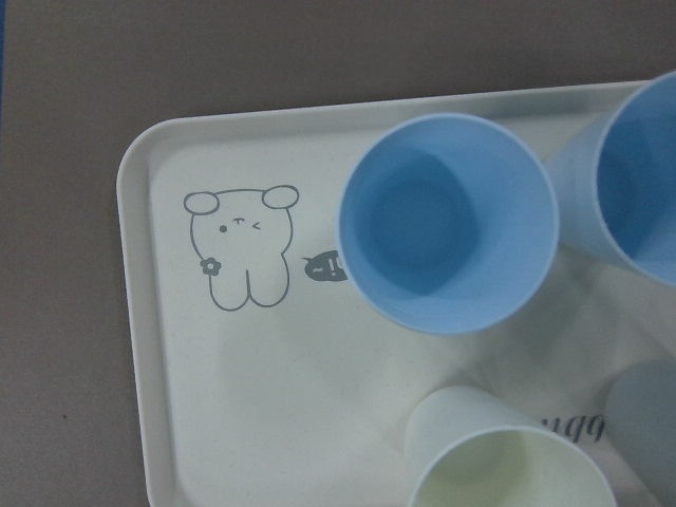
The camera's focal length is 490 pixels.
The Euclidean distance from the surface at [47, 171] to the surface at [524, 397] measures 28 centimeters.
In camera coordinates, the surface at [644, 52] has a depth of 25 centimeters.
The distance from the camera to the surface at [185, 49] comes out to 25 centimeters.
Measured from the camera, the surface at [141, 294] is 25 centimeters away.
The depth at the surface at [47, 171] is 26 centimeters.
